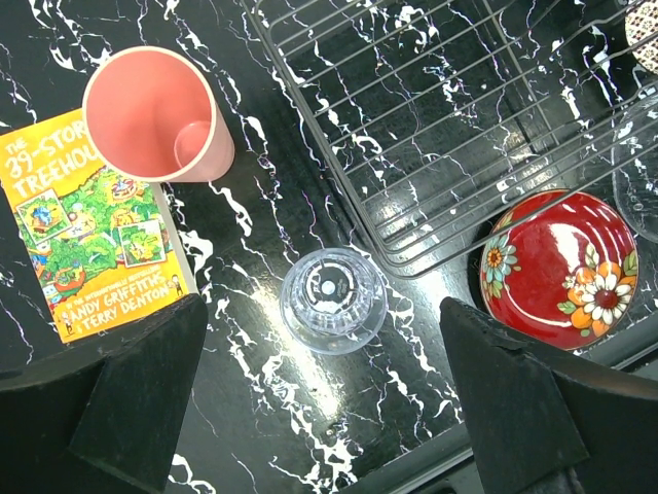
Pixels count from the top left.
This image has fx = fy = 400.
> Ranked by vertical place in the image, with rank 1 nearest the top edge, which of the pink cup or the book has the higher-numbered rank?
The book
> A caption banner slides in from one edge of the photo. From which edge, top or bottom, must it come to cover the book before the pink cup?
Bottom
